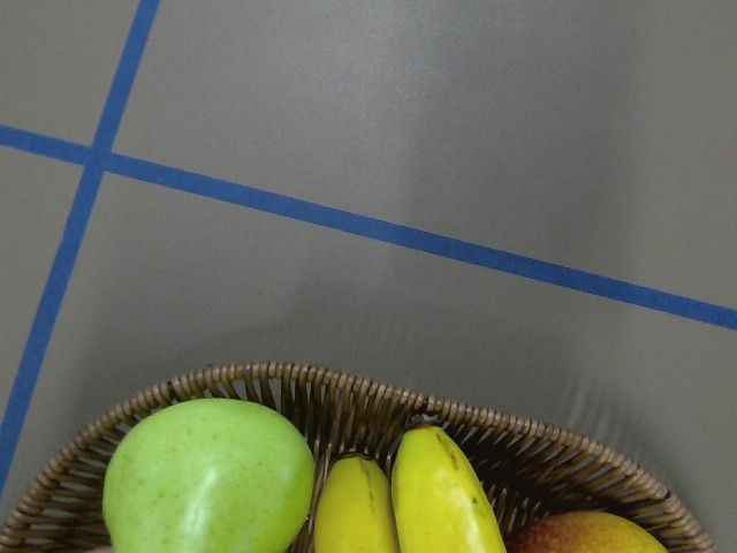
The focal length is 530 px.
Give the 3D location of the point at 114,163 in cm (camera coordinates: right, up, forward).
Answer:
(-12.8, 5.6, 26.7)

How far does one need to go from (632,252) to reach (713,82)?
0.10 m

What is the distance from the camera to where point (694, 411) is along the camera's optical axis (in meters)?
0.27

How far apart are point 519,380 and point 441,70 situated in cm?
16.5

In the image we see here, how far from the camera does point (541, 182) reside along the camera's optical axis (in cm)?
27.5

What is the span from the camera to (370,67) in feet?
0.91

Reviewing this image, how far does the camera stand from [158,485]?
18.5cm

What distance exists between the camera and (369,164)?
0.894ft

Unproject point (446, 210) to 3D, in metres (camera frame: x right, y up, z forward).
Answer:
(0.040, 0.033, 0.272)

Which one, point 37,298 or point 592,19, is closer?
point 37,298

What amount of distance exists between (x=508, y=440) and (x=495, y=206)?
0.12 metres

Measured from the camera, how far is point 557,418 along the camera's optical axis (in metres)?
0.27

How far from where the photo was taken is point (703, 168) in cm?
28.0

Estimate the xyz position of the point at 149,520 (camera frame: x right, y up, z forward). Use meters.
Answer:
(-0.075, -0.083, 0.180)

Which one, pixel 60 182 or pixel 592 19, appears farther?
pixel 592 19

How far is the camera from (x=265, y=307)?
264mm

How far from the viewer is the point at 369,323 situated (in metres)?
0.27

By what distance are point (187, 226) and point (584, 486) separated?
0.735ft

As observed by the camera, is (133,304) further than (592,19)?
No

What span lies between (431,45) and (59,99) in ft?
0.63

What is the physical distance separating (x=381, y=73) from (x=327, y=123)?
39 mm
